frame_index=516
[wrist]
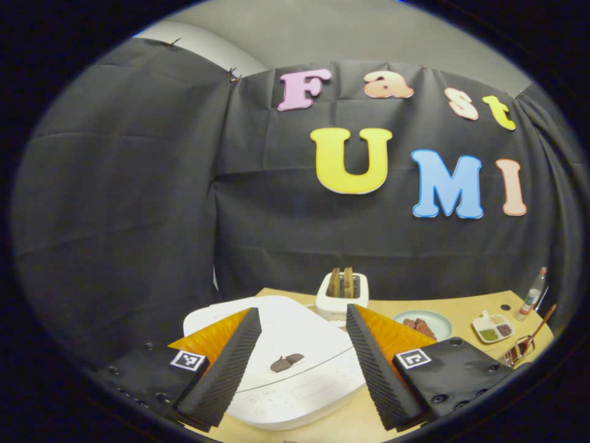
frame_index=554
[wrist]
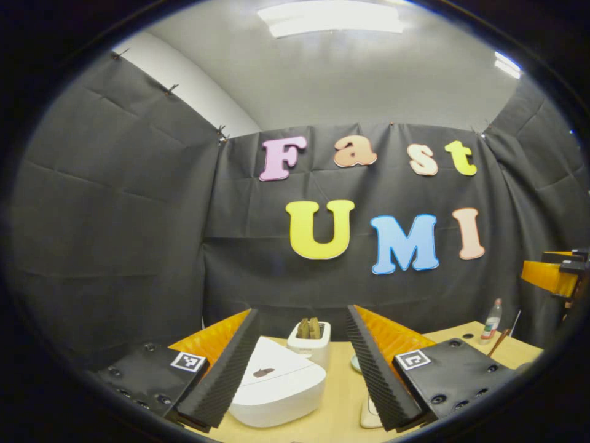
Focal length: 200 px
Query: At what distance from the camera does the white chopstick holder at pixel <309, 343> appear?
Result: 20.1 in.
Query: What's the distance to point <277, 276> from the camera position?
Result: 37.3 in.
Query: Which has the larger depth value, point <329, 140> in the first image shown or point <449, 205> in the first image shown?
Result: Point <329, 140> in the first image shown.
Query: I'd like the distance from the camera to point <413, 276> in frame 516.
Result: 26.5 in.
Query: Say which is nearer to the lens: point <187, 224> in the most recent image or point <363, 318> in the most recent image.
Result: Point <363, 318> in the most recent image.
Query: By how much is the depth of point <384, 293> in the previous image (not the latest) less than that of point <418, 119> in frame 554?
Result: 48.1 in.
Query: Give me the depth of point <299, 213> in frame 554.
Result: 39.8 in.
